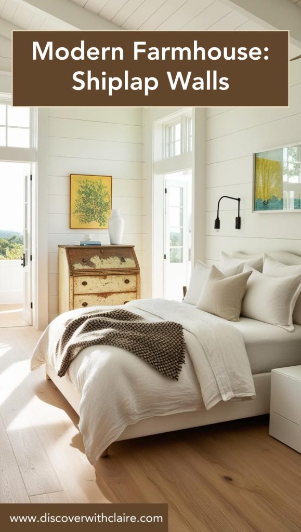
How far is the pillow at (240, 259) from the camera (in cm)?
414.8
